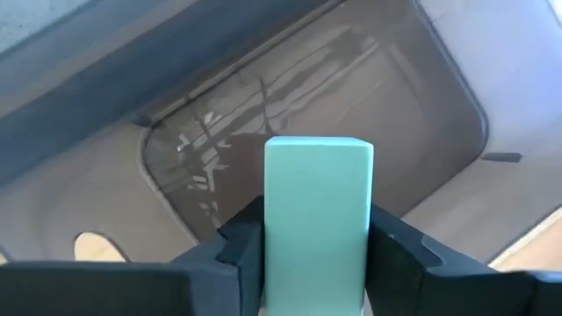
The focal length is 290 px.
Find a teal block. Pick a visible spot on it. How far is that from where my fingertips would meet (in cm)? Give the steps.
Where the fingertips would meet: at (309, 211), depth ≈ 11.0 cm
Teal block: at (319, 167), depth ≈ 7.6 cm
Ahead = object depth - fingertip depth = 7.6 - 11.0 = -3.4 cm
Right of the fingertips ≈ -0.1 cm
Down from the fingertips ≈ -1.7 cm
Distance = √(ahead² + right² + down²) = √((-3.4)² + (-0.1)² + (-1.7)²) = 3.8 cm
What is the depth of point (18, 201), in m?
0.137
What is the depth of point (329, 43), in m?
0.154
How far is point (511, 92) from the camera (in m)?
0.172
